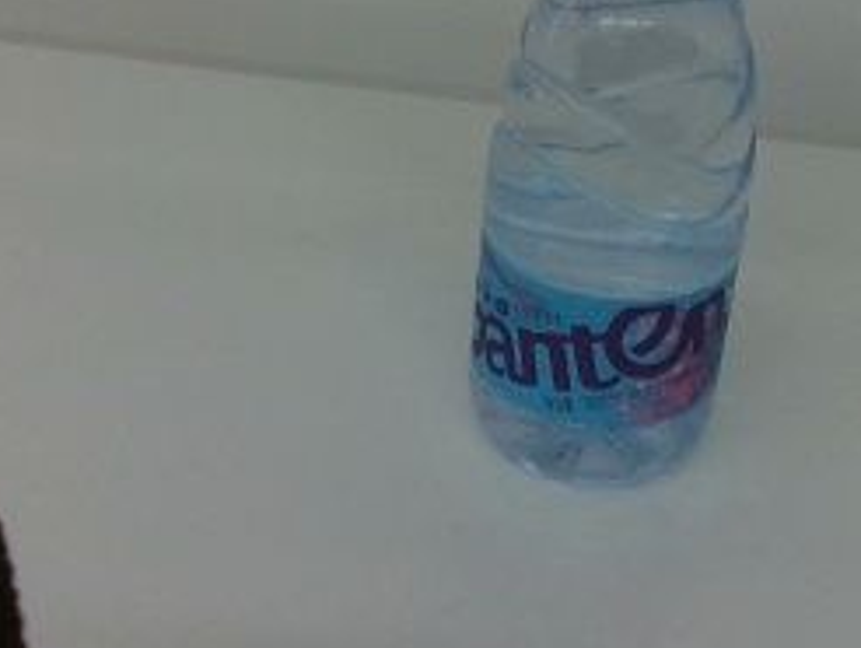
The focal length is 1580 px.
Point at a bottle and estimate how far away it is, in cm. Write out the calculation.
Location: (624, 131)
Edge pixels: (495, 133), (752, 163)
Span in the image = √((752 − 495)² + (163 − 133)²) = 259 px
Physical span ≈ 5.9 cm
Distance = focal length × physical span ÷ span in the image = 1580 × 5.9 ÷ 259 = 36.0 cm
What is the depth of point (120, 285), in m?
0.46
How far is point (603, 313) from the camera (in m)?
0.35
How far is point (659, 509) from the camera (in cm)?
40.7
